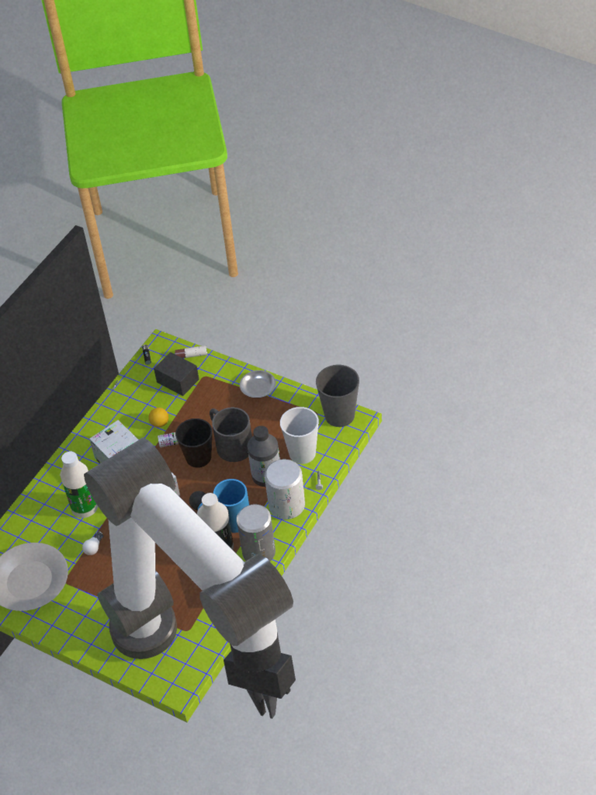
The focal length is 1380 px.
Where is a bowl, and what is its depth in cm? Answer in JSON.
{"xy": [258, 383], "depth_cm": 302.6}
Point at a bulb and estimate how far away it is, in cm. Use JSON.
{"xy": [92, 543], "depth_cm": 274.7}
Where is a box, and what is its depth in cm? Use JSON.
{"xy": [176, 373], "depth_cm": 300.2}
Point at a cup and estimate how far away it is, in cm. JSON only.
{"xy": [300, 433], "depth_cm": 289.2}
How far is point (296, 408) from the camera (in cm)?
284.2
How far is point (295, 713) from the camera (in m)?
3.21
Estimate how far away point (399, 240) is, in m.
4.21
